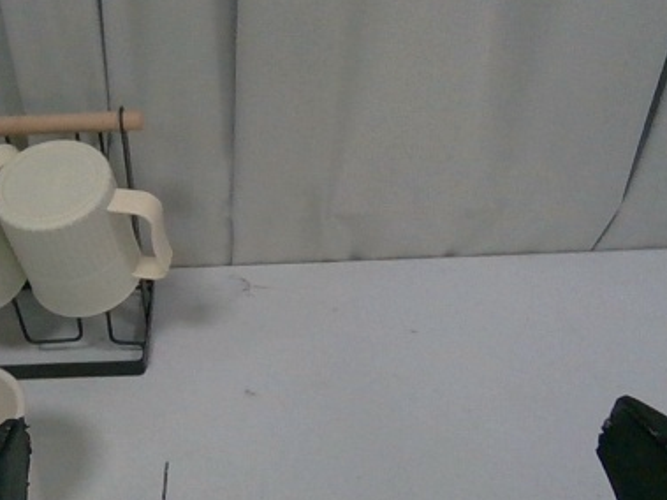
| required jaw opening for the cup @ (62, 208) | 0.08 m. |
